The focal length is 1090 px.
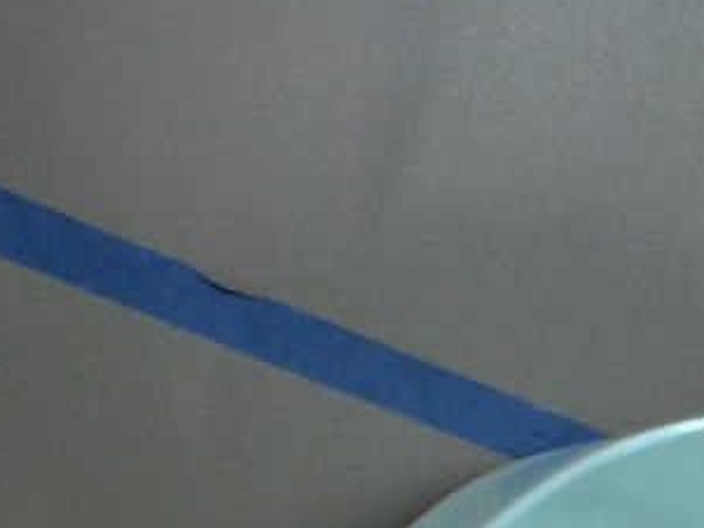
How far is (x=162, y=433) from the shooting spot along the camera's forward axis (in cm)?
16.8

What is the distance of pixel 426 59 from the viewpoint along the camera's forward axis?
183 millimetres

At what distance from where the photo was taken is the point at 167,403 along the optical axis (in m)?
0.17

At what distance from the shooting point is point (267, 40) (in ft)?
0.57

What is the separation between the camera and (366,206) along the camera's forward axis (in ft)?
0.59

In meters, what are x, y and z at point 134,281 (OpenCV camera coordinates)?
(-0.034, 0.003, 0.167)

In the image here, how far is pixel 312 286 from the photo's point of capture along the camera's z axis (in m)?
0.18

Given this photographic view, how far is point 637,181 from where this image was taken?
0.637 feet

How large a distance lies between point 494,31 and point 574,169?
0.03 m

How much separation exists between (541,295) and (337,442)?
43mm

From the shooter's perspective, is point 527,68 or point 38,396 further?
point 527,68

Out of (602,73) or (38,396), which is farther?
(602,73)

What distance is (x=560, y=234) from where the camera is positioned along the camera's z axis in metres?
0.19

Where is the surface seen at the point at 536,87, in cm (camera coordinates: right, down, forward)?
(3.1, -3.0, 18.9)

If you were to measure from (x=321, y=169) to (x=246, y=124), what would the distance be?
0.047 feet

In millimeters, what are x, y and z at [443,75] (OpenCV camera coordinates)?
(15, -31, 184)

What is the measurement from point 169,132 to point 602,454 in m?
0.08

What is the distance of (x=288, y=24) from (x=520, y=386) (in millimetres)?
71

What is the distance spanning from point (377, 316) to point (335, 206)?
0.063 ft

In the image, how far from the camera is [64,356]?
0.16 metres

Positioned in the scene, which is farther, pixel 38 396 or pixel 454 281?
pixel 454 281
